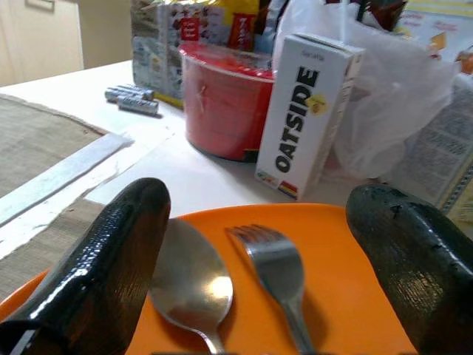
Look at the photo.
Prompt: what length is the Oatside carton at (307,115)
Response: My estimate is 4.3 inches.

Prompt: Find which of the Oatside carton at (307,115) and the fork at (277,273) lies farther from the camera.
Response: the Oatside carton

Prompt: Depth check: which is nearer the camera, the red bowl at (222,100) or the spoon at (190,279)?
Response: The spoon is closer.

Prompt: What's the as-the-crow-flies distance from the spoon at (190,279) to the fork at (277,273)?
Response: Around 1.6 inches, point to point.

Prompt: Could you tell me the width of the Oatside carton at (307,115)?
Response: Looks like 1.9 inches.

